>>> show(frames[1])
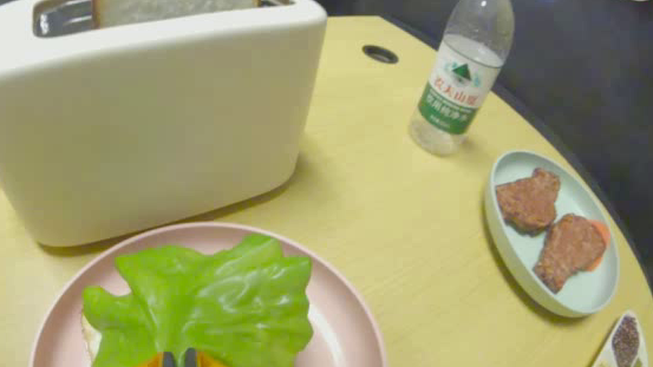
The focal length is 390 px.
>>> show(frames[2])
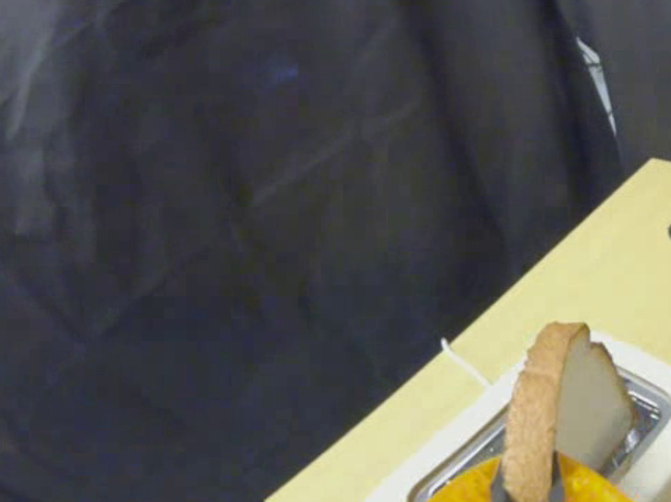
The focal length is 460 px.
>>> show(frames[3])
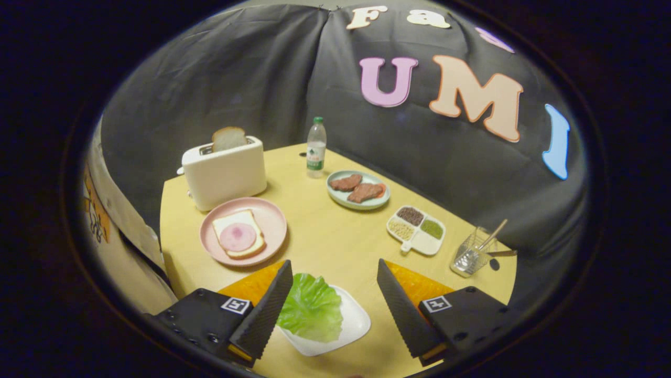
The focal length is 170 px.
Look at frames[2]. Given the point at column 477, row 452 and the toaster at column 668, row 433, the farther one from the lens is the point at column 477, row 452.
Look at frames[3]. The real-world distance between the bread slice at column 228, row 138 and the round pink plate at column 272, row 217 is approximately 0.265 meters.
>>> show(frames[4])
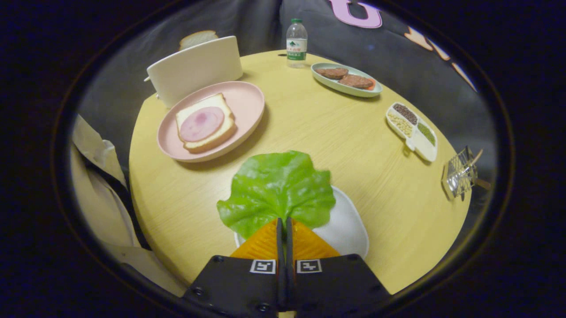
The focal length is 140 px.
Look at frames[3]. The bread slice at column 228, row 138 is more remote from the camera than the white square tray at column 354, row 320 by 0.134 meters.
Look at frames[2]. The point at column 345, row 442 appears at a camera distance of 0.481 meters.
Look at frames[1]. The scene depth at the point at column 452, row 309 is 0.281 meters.
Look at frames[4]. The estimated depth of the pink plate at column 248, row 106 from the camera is 0.238 meters.
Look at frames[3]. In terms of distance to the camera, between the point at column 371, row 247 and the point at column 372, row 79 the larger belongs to the point at column 372, row 79.
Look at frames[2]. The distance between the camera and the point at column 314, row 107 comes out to 0.612 meters.
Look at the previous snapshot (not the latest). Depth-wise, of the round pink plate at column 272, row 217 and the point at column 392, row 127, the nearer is the round pink plate at column 272, row 217.
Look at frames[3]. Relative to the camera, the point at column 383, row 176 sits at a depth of 0.763 meters.
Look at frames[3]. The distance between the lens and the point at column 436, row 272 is 0.318 meters.
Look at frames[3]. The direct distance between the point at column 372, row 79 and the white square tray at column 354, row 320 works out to 0.886 meters.
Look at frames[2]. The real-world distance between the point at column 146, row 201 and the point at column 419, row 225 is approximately 0.418 meters.
